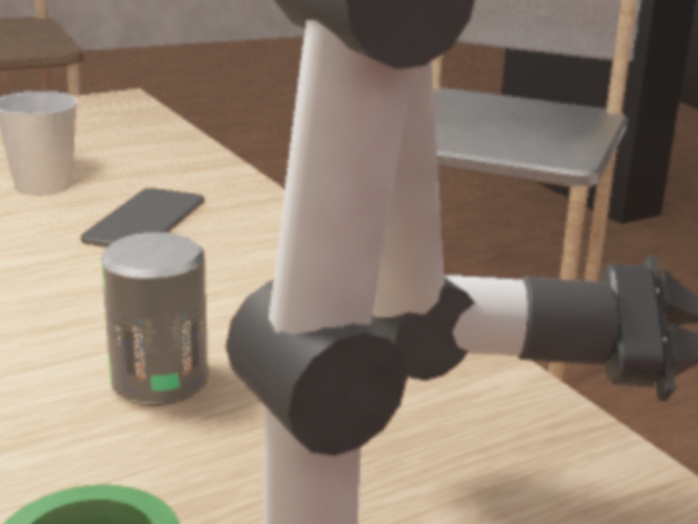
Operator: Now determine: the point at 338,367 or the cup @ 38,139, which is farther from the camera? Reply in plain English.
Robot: That would be the cup @ 38,139.
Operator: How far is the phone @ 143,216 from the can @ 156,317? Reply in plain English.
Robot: About 36.3 cm apart.
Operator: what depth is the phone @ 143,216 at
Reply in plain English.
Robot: Roughly 110.3 cm from the viewpoint.
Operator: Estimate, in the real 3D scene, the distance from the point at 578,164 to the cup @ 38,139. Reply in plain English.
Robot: Roughly 101.6 cm in a straight line.
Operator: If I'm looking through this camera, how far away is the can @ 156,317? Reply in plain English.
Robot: Looks like 75.8 cm.
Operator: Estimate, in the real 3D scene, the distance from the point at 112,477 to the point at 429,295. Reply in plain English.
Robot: Around 25.4 cm.
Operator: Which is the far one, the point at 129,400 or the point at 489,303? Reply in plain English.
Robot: The point at 129,400 is further away.
